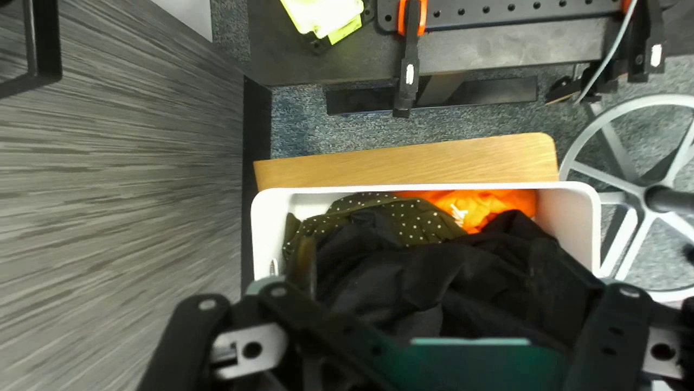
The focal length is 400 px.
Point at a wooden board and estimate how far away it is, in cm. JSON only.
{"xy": [514, 158], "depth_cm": 57.5}
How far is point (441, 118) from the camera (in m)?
1.265
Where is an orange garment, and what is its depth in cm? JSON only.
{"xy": [473, 205], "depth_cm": 53.7}
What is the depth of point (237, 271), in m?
1.033
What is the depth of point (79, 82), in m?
0.486
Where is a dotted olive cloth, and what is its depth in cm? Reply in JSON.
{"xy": [425, 226], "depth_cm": 53.1}
